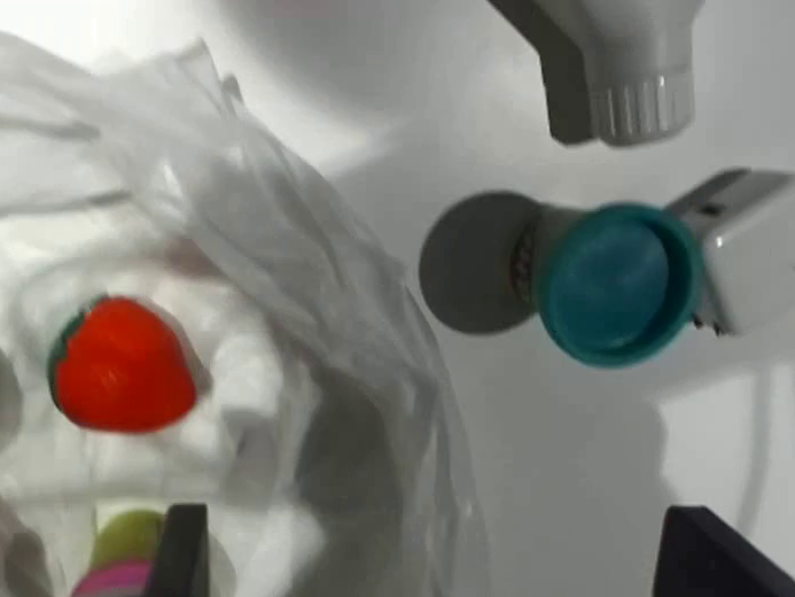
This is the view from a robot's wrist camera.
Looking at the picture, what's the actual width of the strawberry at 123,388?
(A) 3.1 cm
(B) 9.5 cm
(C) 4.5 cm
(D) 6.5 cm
C
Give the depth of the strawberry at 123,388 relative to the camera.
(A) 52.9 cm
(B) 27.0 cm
B
